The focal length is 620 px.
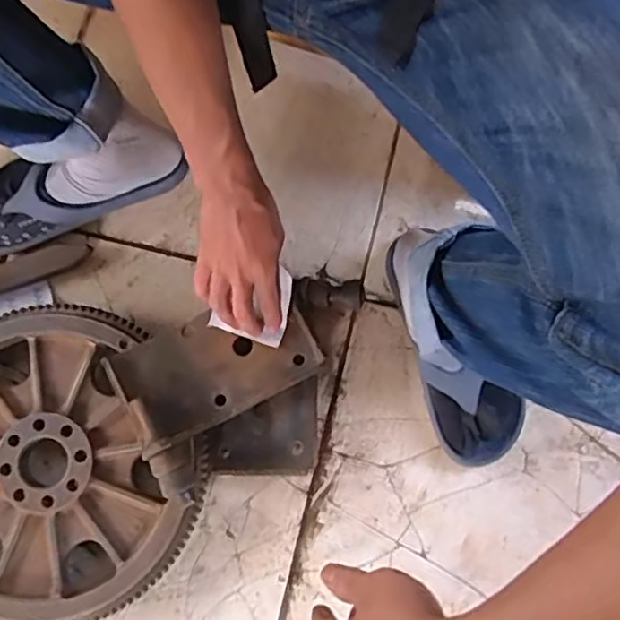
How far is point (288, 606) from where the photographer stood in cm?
64.9

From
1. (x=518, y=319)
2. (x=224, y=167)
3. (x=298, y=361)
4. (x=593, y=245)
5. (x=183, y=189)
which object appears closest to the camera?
(x=593, y=245)

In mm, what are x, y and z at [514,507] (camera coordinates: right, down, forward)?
(216, 208, 658)

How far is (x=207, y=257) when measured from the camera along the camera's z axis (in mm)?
575

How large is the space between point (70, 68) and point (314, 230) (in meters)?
0.30

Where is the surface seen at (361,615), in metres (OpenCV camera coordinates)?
(0.026, 0.156, 0.317)

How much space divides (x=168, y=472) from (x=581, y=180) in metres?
0.45

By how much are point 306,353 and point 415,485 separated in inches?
7.35

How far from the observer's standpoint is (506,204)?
32.9 centimetres

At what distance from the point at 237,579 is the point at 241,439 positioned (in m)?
0.15

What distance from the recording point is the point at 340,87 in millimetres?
733

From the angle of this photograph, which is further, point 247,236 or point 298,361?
point 298,361

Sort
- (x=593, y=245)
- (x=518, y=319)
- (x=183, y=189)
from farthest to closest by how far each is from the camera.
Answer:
(x=183, y=189), (x=518, y=319), (x=593, y=245)

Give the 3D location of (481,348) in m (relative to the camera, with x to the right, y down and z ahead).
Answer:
(0.125, 0.029, 0.456)

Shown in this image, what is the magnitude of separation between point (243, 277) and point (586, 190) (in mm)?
344

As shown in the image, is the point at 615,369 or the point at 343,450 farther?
the point at 343,450

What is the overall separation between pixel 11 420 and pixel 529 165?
1.857 feet

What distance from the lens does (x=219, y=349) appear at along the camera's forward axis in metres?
0.64

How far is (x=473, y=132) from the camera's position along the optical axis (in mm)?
358

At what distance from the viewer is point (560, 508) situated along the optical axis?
2.171ft

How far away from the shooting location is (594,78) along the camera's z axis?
0.30 m

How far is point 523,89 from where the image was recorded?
0.33 m

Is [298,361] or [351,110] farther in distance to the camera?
[351,110]
